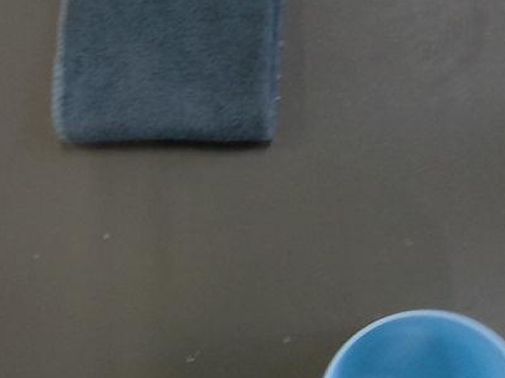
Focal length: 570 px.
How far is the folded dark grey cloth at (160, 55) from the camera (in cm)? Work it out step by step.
Physical span ≈ 12.5 cm
Edge pixels: (56, 55), (279, 55)
Span in pixels = 279 − 56 = 223 px
Distance = focal length × physical span ÷ span in pixels = 570 × 12.5 ÷ 223 = 32.0 cm
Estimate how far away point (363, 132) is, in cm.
30.1
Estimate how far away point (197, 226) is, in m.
0.316
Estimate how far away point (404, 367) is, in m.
0.291
